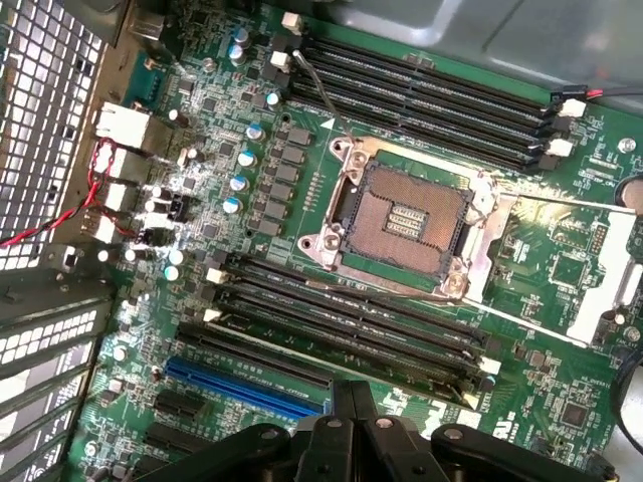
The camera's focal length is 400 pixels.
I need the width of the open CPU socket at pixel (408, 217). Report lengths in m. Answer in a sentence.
The width across the open CPU socket at pixel (408, 217) works out to 0.058 m.

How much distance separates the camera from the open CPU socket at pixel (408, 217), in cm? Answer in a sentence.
The open CPU socket at pixel (408, 217) lies at roughly 21.6 cm from the camera.

